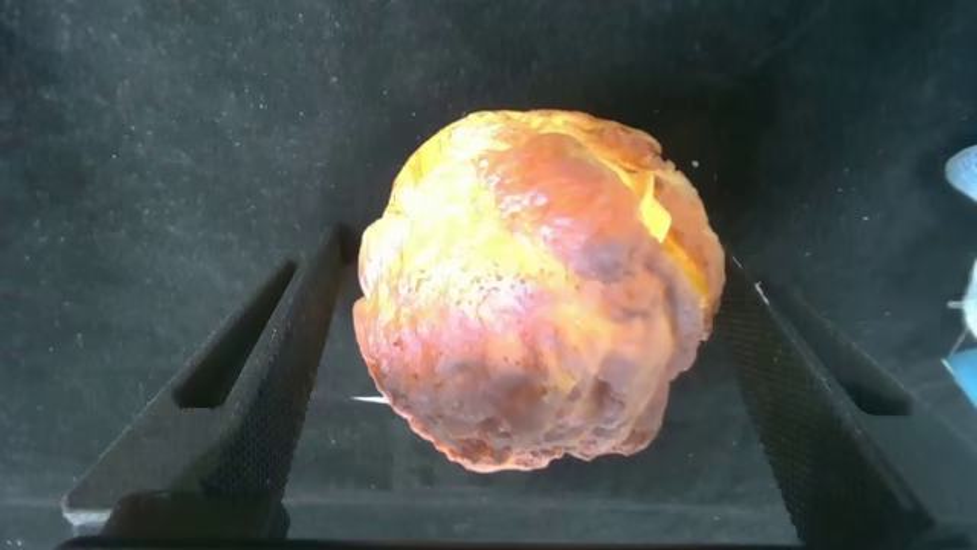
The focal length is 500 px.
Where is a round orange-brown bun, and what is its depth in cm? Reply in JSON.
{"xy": [541, 252], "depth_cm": 7.6}
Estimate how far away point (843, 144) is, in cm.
11.0
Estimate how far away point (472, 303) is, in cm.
7.6
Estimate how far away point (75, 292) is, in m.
0.130
